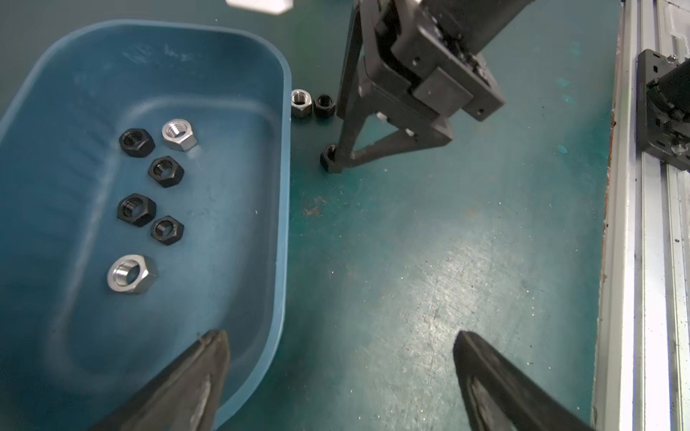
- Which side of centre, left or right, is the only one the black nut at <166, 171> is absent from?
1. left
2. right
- 2
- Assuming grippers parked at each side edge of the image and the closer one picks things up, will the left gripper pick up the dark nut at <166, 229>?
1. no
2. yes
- 2
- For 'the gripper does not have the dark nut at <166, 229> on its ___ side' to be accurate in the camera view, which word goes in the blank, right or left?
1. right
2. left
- 1
